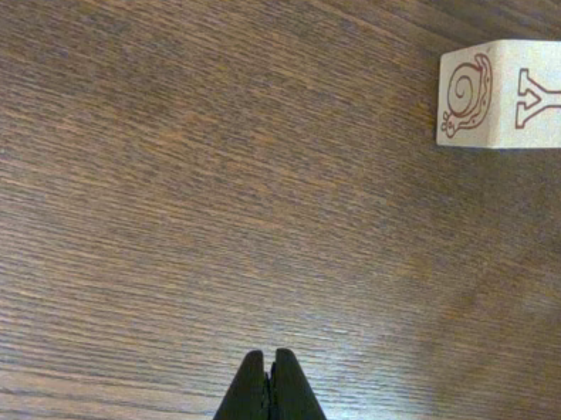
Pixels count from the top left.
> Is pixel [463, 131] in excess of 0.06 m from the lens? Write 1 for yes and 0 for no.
1
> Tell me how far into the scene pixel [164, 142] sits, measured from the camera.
14.2 cm.
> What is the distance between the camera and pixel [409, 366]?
17.5 cm.
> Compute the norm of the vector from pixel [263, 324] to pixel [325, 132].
6.9 cm.
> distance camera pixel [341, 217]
15.9 cm.
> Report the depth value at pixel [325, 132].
15.3 cm.
